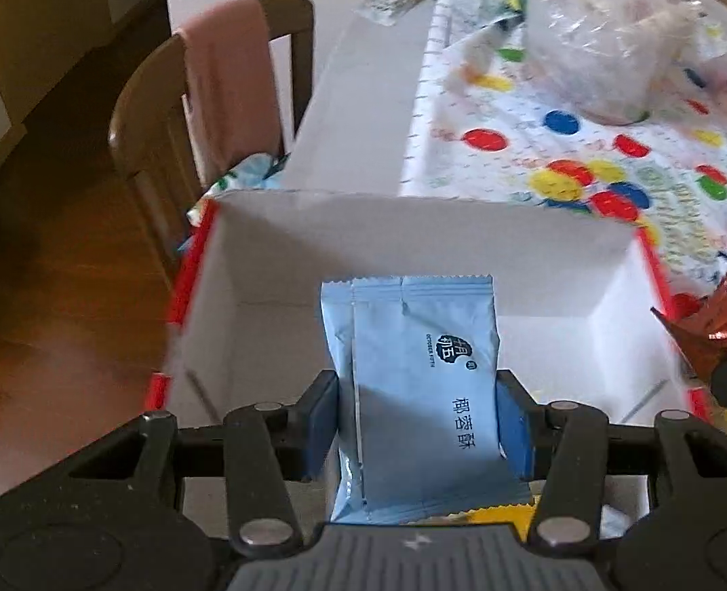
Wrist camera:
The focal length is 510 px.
Seen from the camera, point column 591, row 248 lies at a depth of three hundred two millimetres.
Seen from the camera, point column 72, row 421 lies at a depth of one thousand twenty-one millimetres.
Seen from the camera, point column 375, row 232 lies at a depth of three hundred three millimetres.
Seen from the camera, point column 62, row 361 lies at a depth of one thousand one hundred eleven millimetres.
Seen from the camera, point column 452, row 262 lies at a depth of three hundred twenty-one millimetres.
Seen from the camera, point column 47, row 47 lies at a depth of one thousand six hundred seventy-two millimetres.
